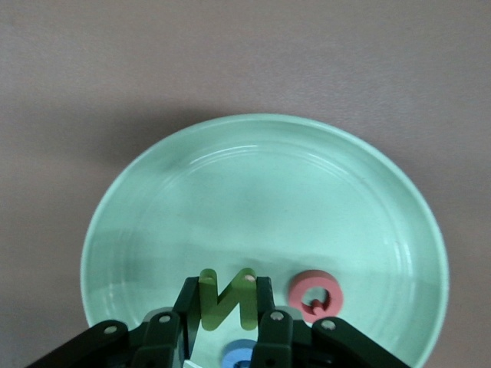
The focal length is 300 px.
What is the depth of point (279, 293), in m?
0.184
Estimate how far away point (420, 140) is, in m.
0.163
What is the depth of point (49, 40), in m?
0.160
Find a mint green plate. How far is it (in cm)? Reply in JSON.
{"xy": [281, 195], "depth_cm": 17.1}
